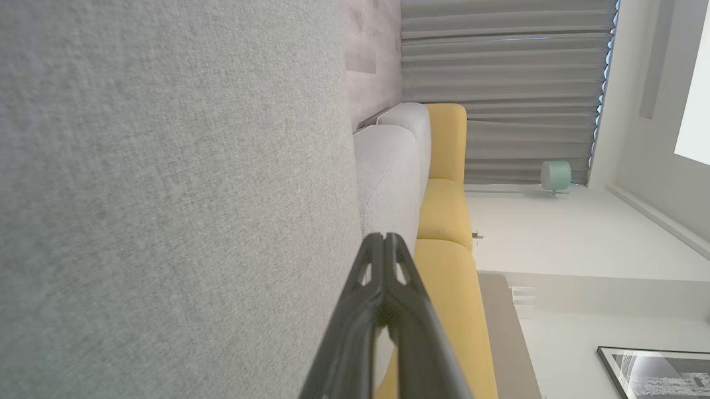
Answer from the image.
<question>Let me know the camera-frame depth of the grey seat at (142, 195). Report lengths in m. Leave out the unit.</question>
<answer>0.126</answer>
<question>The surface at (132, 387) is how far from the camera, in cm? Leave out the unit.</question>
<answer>12.1</answer>
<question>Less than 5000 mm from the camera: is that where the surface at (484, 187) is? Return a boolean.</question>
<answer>true</answer>
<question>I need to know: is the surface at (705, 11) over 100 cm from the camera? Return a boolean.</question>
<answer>true</answer>
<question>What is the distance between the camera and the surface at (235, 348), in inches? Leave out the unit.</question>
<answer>6.8</answer>
